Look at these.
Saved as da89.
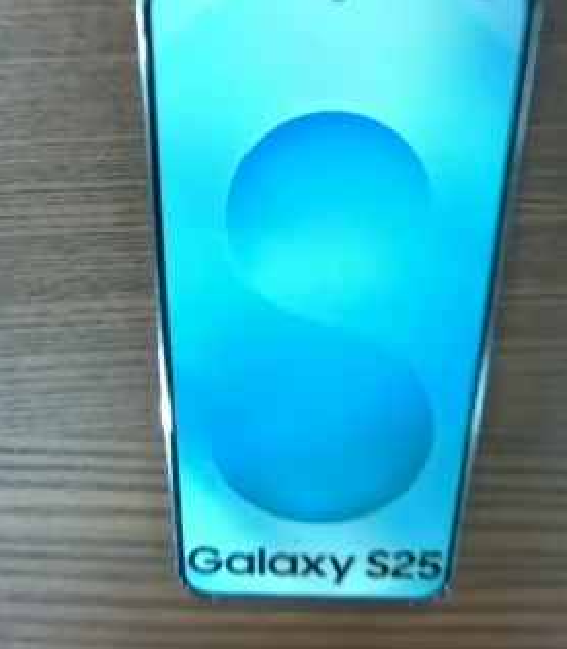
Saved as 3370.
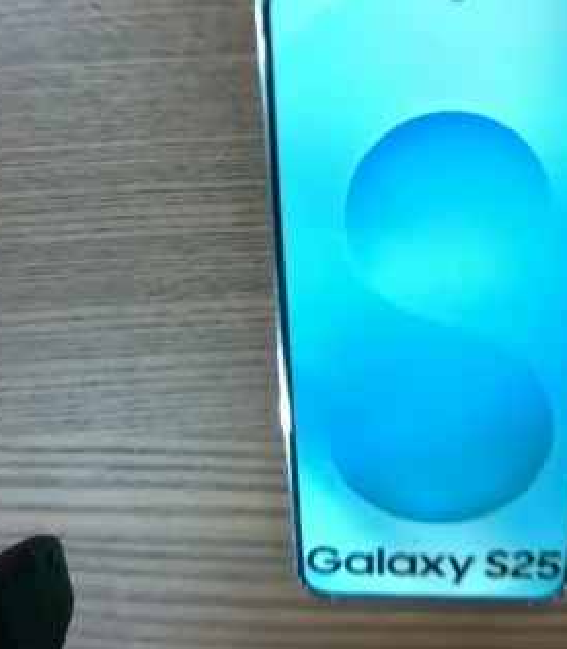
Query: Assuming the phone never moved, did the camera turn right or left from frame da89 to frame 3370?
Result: left
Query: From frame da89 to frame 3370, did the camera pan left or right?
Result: left
